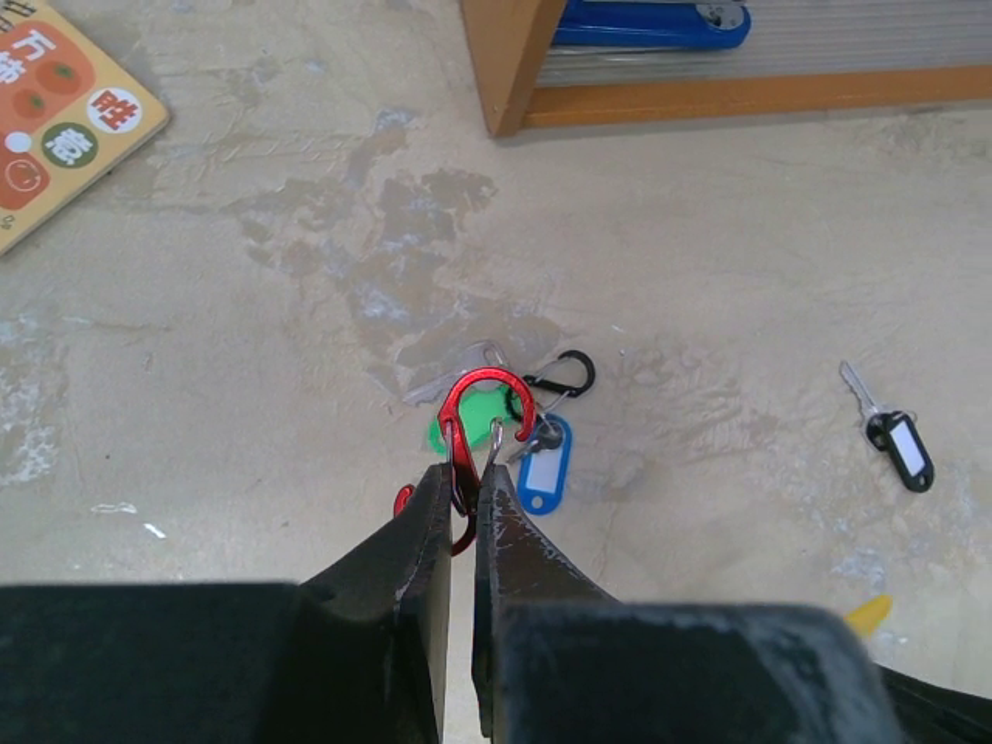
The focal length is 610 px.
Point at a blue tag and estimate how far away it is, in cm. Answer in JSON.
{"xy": [546, 468], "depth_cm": 29.2}
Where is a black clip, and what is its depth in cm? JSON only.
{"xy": [552, 386], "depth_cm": 29.7}
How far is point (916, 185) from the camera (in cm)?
37.2
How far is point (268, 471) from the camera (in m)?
0.270
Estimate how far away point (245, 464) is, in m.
0.268
